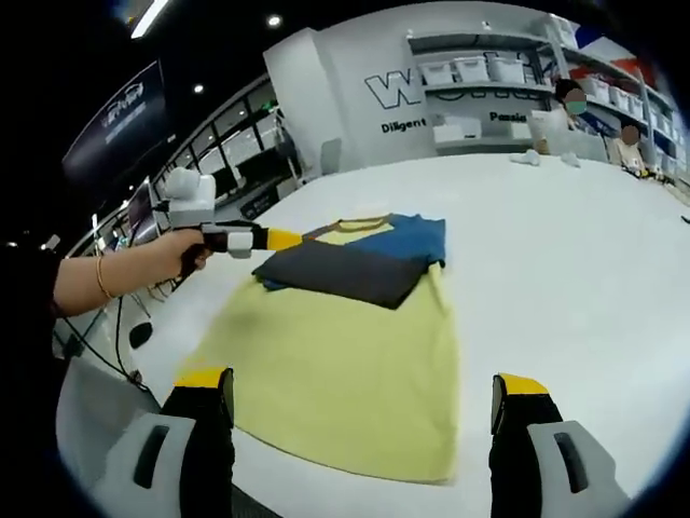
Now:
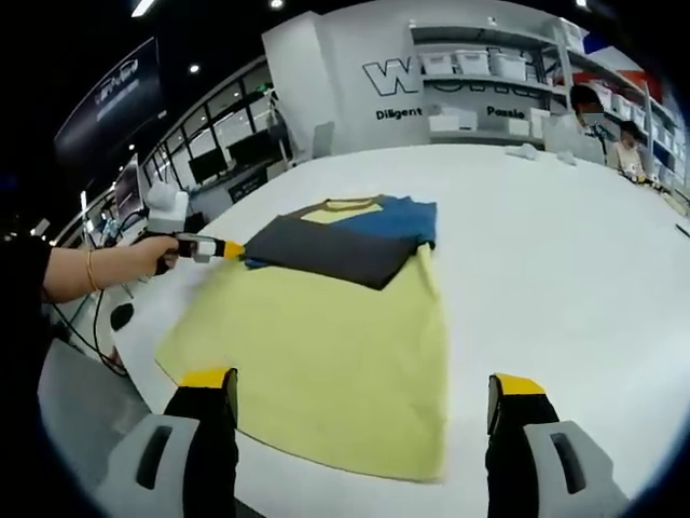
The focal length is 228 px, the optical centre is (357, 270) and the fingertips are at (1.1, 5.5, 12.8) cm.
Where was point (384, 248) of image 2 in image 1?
[397, 268]
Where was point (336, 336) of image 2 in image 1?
[354, 353]
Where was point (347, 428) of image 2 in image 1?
[363, 436]
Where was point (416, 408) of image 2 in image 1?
[428, 417]
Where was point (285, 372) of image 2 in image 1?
[304, 387]
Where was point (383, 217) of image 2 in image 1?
[394, 237]
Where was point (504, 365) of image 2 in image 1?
[509, 368]
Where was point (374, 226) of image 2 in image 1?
[386, 246]
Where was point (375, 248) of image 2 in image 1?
[388, 269]
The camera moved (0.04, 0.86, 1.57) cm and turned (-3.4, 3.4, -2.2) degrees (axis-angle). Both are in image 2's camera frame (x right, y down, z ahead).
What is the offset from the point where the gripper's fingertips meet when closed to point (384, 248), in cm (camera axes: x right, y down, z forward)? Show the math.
In image 1: (397, 268)
Lens distortion: small
With the camera's turn undone = (397, 268) rotated by (3.4, -3.4, 2.2) degrees = (384, 256)
Parallax in y = 256 - 248 = 8 px, too small to triangulate
Depth by eye ≈ 28.7 cm
Right of the camera = (x - centre x) · depth / focal length = (384 - 357) · 28.7 / 228 = 3.4 cm
Down from the camera = (y - centre y) · depth / focal length = (248 - 270) · 28.7 / 228 = -2.8 cm
From the fingertips = (right, down, depth) - fingertips = (3.4, -2.8, 28.7) - (1.1, 5.5, 12.8) = (2.3, -8.3, 15.9) cm
If I closed now, would that point be between the fingertips? no
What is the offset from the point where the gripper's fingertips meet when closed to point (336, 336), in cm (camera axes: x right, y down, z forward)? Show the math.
In image 1: (354, 353)
Lens distortion: small
With the camera's turn undone = (354, 353) rotated by (3.4, -3.4, 2.2) degrees = (338, 338)
Parallax in x = 338 - 336 = 2 px, too small to triangulate
Depth by eye ≈ 20.4 cm
Right of the camera ≈ -1.9 cm
Down from the camera ≈ 6.1 cm
From the fingertips = (right, down, depth) - fingertips = (-1.9, 6.1, 20.4) - (1.1, 5.5, 12.8) = (-3.0, 0.6, 7.6) cm
If I closed now, would that point be between the fingertips? no
